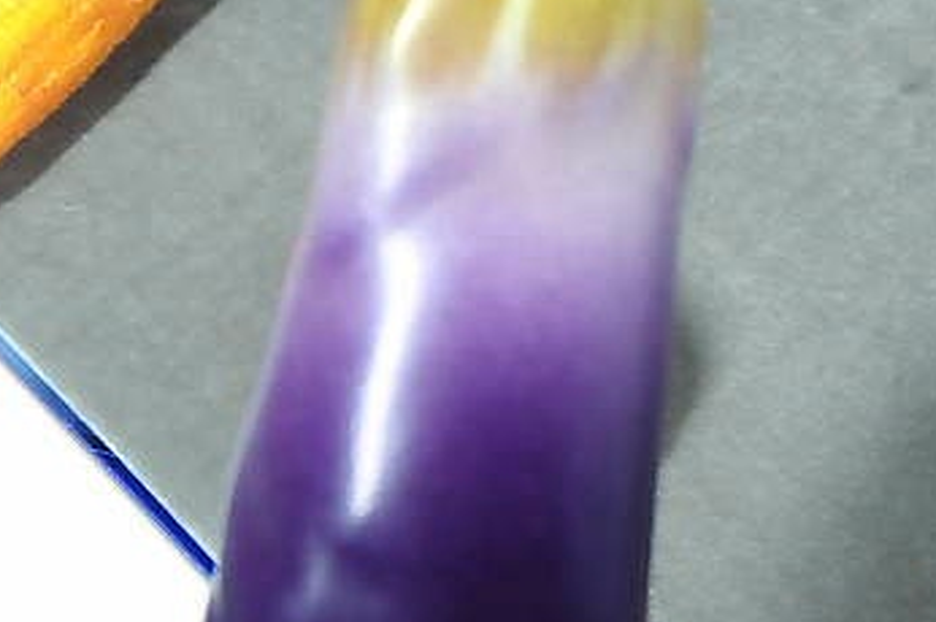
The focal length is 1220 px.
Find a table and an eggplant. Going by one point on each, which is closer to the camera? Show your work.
Table: at (877, 415), depth: about 35.9 cm
Eggplant: at (458, 496), depth: about 9.6 cm
Comparison: 9.6 < 35.9
Closer to the camera: eggplant
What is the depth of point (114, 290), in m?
0.384
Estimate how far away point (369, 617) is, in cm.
9.6
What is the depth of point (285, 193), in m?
0.388
